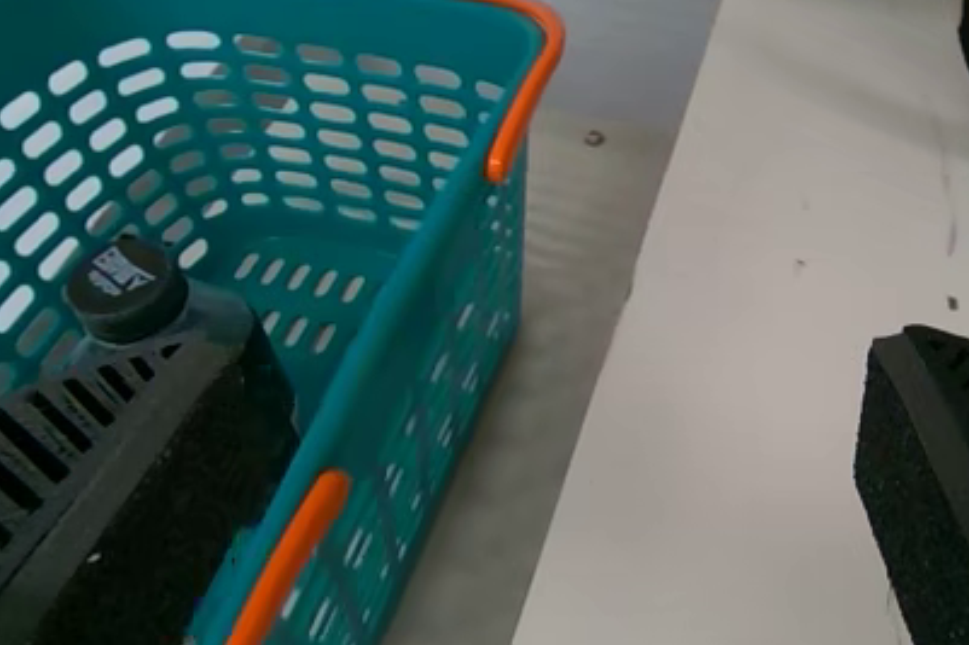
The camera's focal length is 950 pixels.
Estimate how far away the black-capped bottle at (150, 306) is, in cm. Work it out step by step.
Physical size ≈ 7.5 cm
Edges: (63, 293), (259, 322)
Apparent size = √((259 - 63)² + (322 - 293)²) = 198 px
Distance from the camera = focal length × physical size / apparent size = 950 × 7.5 / 198 = 36.0 cm
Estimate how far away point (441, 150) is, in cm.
50.4
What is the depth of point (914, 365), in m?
0.11
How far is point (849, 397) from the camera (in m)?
0.35
